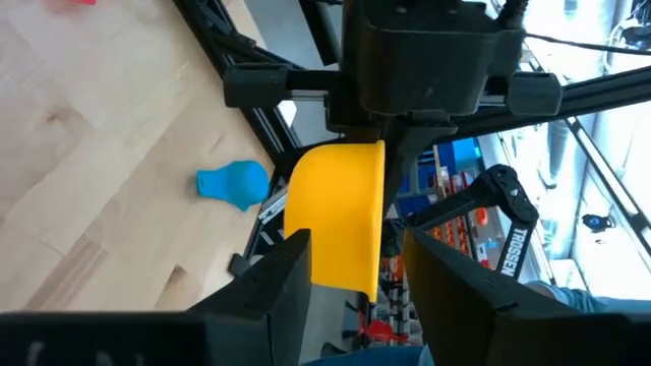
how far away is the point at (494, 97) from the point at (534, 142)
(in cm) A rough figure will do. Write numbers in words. four hundred eighty-eight centimetres
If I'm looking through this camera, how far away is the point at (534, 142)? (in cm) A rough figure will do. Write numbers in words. four hundred twenty-six centimetres
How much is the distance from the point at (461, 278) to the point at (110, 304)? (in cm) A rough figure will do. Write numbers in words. thirty centimetres
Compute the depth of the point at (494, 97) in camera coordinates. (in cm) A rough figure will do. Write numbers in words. seventeen centimetres
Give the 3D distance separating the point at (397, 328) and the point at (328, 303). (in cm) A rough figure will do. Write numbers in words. eighty-seven centimetres
